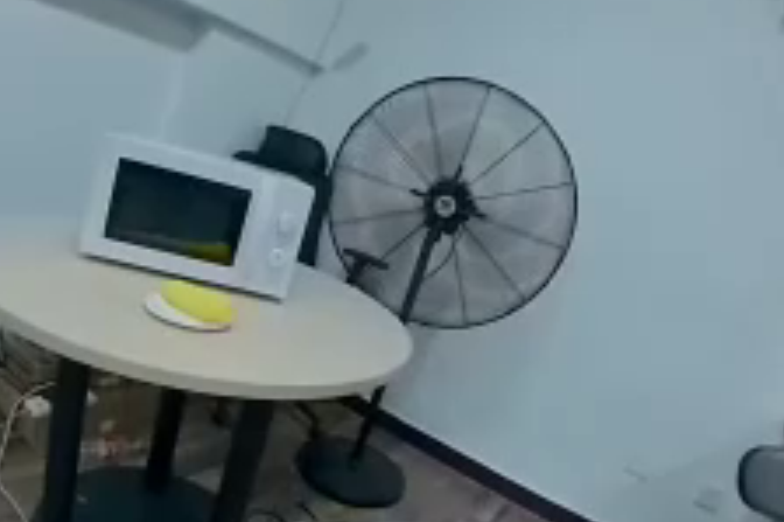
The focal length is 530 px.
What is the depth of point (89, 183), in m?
1.835
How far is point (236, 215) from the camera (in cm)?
105.1
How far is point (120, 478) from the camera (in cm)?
145.2
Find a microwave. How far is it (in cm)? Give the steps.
Pixel: (218, 222)
Edges: (93, 192), (298, 240)
Size in pixels = sqrt((298 - 93)**2 + (240 - 192)**2) = 211 px
Real size ~ 42.2 cm
Distance = focal length * real size / size in pixels = 530 * 42.2 / 211 = 106.0 cm
